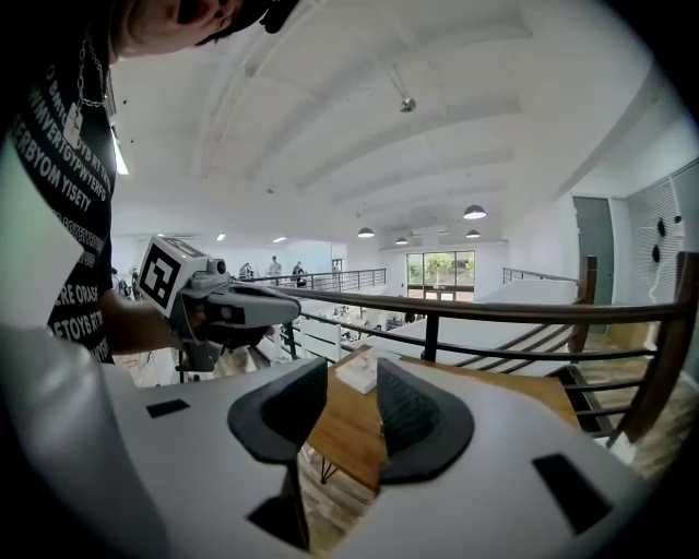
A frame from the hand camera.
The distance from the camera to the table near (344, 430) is 0.39 m.
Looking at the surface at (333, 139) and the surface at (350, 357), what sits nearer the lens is the surface at (350, 357).
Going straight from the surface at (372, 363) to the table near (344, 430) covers 0.34 m.
